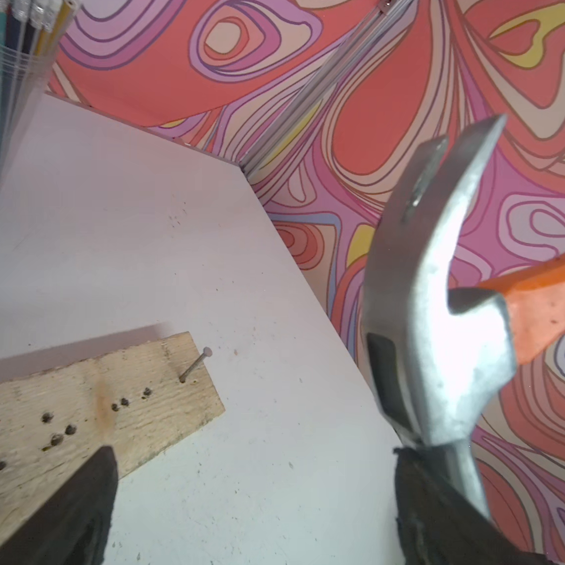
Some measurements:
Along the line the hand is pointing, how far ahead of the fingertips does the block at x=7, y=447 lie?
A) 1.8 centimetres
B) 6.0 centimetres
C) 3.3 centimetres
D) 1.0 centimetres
B
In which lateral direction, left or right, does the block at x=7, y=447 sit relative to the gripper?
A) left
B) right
A
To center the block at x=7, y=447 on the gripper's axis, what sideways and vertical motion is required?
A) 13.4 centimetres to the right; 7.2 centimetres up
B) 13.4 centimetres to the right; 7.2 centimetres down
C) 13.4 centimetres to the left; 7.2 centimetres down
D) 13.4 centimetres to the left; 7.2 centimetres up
C
